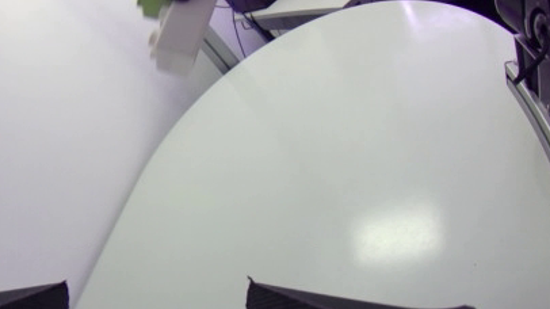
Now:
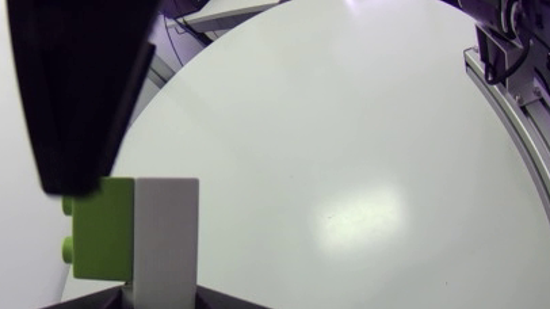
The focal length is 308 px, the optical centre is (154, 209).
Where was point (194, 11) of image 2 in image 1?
[262, 8]
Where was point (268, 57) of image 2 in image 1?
[329, 57]
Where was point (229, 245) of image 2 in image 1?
[274, 218]
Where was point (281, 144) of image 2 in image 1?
[332, 133]
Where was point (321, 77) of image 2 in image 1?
[375, 80]
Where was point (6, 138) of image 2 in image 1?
[69, 100]
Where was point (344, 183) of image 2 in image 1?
[387, 172]
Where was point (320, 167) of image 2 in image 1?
[366, 156]
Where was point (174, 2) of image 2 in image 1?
out of view
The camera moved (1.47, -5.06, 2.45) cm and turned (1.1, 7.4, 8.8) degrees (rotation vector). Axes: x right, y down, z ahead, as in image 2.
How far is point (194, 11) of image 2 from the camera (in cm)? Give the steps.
In image 1: (262, 8)
Lens distortion: too large to triangulate
Depth by eye ≈ 105.5 cm
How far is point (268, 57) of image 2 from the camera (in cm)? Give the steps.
In image 1: (329, 57)
Lens distortion: too large to triangulate
Depth by eye ≈ 55.6 cm
